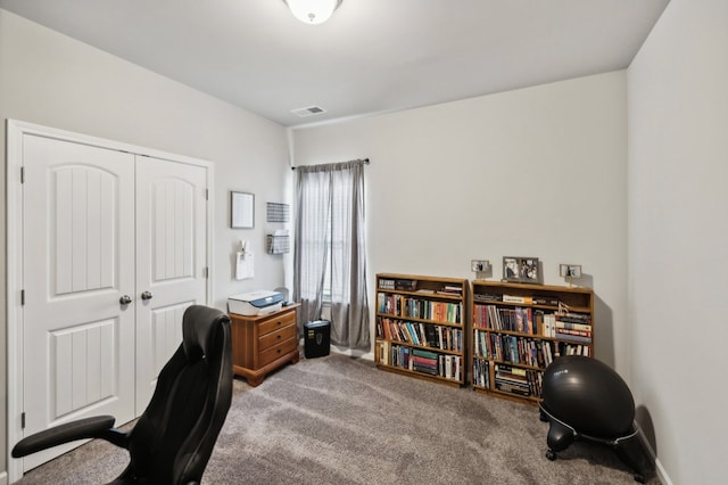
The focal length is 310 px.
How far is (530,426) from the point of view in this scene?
7.80ft

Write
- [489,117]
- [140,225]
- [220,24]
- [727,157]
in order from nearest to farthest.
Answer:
[727,157], [220,24], [140,225], [489,117]

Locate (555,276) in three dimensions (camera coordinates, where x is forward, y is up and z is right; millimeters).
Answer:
(2824, -304, 1735)

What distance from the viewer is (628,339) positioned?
256cm

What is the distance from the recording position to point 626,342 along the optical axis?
2.59 metres

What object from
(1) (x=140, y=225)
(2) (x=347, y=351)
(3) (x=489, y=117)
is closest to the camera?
(1) (x=140, y=225)

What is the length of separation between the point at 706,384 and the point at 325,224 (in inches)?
130

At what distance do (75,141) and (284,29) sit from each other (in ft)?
5.37

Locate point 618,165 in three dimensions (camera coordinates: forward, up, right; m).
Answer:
(2.62, 0.64, 2.13)

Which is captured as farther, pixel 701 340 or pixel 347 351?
pixel 347 351

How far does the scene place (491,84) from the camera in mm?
2863

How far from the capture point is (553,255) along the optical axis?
9.29 ft

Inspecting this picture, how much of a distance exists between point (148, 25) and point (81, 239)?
1.52 m

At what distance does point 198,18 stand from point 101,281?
6.40 feet

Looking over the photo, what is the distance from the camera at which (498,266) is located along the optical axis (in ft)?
10.0

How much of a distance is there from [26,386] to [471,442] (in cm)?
292

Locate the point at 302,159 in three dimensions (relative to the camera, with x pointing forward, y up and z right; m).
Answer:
(4.13, 1.09, -0.82)

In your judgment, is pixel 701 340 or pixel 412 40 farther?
pixel 412 40

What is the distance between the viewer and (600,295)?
105 inches

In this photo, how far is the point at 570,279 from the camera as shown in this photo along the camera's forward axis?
2.75 m

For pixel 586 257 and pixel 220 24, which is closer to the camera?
pixel 220 24

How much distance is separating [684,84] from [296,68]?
2522 mm

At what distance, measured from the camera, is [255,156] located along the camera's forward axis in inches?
143
